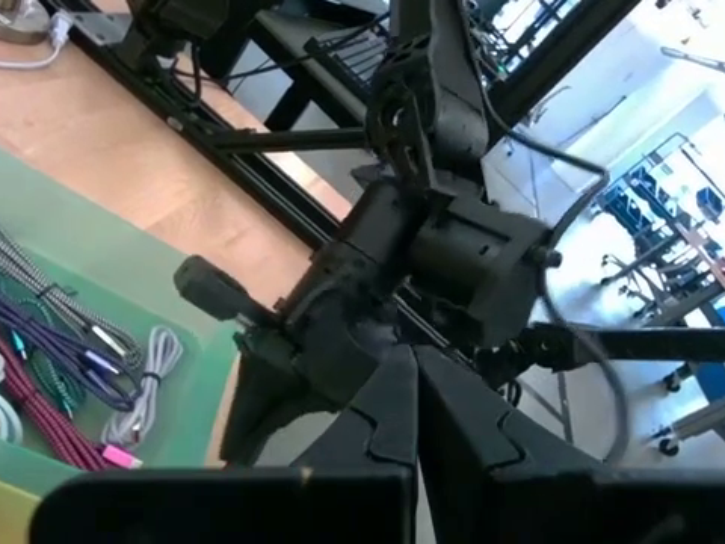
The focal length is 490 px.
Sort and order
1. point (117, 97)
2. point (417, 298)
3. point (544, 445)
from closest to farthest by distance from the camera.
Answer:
point (544, 445) < point (117, 97) < point (417, 298)

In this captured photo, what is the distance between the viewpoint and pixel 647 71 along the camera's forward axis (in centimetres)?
461.0

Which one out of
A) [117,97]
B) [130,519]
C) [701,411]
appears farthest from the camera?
[701,411]

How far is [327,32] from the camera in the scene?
1.020 metres

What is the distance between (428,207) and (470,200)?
0.085ft

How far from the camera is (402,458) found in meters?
0.061

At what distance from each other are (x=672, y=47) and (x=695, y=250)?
6.262 ft

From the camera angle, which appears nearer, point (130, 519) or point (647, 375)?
point (130, 519)

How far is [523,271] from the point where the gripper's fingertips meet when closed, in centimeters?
17.5

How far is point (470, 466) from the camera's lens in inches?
2.54

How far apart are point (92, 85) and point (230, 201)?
19.7 cm

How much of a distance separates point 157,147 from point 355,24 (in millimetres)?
820

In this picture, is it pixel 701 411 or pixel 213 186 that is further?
pixel 701 411

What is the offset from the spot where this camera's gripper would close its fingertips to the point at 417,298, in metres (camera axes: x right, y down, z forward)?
(0.066, 0.017, 0.570)

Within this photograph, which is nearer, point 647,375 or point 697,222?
point 647,375

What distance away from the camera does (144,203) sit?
0.487 meters

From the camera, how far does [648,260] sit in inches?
174.59

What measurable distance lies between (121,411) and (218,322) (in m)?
0.126

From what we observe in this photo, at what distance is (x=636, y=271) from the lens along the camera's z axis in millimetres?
4418

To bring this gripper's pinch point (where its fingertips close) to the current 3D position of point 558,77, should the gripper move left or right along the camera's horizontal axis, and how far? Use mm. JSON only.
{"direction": "right", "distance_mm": 184}

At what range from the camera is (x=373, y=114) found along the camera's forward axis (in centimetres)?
30.3

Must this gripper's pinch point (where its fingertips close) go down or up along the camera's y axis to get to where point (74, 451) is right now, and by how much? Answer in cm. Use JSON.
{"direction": "down", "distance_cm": 8.8}

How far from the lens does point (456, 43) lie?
321 mm

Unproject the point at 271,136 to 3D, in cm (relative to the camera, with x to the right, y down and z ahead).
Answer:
(-10.9, -16.1, 58.4)

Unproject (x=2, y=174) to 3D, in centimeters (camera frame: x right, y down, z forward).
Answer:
(-29.6, -8.0, 39.9)

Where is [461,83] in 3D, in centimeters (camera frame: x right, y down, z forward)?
(6.4, -12.1, 31.5)

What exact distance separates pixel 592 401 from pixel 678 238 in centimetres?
217.6
